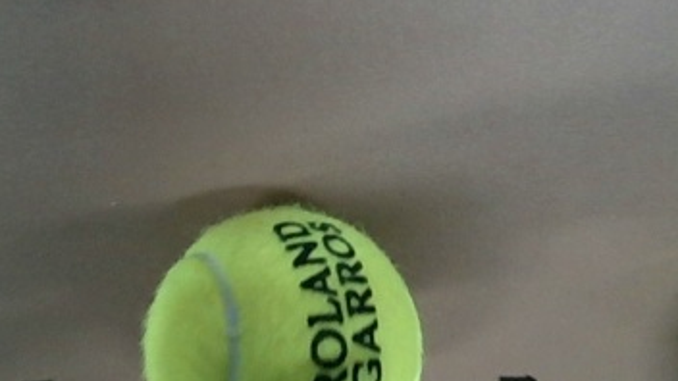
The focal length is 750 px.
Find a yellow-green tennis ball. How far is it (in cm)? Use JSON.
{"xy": [282, 331], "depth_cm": 15.3}
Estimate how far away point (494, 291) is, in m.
0.217
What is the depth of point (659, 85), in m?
0.195
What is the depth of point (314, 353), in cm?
15.2
